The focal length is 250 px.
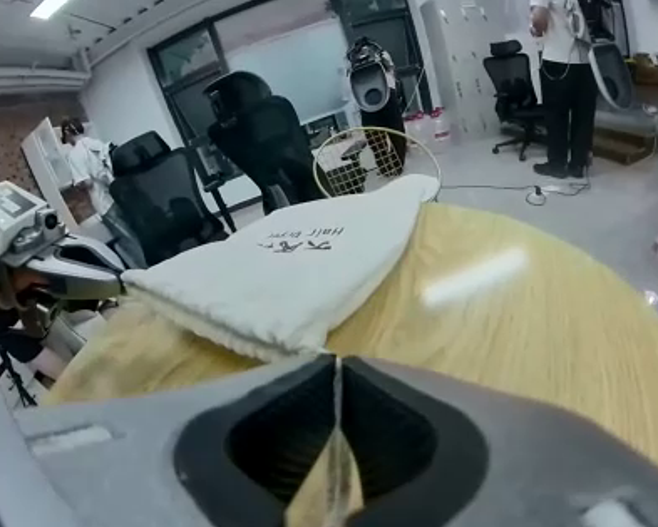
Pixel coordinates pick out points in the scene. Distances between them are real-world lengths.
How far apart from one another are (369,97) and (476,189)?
117.1 centimetres

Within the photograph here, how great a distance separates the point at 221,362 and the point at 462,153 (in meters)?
3.094

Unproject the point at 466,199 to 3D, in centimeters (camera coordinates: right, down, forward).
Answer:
(103.7, -46.1, 172.3)

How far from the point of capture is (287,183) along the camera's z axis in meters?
1.155

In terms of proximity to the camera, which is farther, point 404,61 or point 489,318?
point 404,61

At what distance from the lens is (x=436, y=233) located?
245mm

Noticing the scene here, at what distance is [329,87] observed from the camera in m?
2.975

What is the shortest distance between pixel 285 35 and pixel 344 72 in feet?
3.667

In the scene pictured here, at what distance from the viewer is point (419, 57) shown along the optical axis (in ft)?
9.036

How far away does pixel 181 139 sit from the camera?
9.849 ft

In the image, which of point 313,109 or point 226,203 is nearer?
point 313,109

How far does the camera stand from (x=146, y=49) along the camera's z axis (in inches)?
89.86

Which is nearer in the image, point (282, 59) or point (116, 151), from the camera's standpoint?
point (116, 151)

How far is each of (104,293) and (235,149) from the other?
1.020 m

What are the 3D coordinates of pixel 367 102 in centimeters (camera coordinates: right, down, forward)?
(32.1, -133.0, 183.8)

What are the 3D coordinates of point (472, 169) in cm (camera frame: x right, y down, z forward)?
(136.7, -86.0, 208.9)

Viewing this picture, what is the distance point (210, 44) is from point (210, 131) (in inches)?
113.14

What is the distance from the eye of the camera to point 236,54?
258.5cm

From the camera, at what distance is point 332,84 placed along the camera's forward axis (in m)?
2.953

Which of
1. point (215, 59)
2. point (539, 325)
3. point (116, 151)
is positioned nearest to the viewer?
point (539, 325)

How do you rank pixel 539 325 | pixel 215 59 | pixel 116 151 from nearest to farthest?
pixel 539 325 < pixel 116 151 < pixel 215 59

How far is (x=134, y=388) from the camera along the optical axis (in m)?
0.206

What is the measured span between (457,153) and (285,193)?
7.677ft
